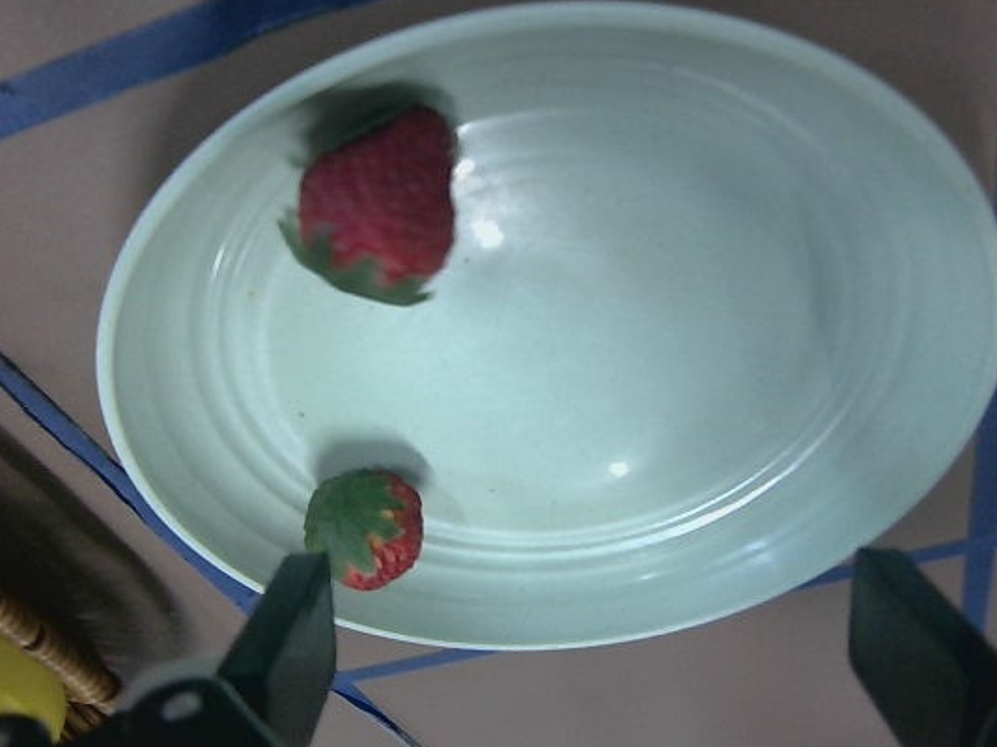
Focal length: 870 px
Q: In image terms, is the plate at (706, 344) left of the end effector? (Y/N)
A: N
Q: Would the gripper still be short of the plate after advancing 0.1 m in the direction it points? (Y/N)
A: N
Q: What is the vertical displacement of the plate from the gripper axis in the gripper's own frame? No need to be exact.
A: 0.03 m up
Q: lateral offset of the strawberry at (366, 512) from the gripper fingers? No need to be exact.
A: 0.05 m left
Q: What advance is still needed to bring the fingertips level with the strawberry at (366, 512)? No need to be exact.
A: 0.06 m
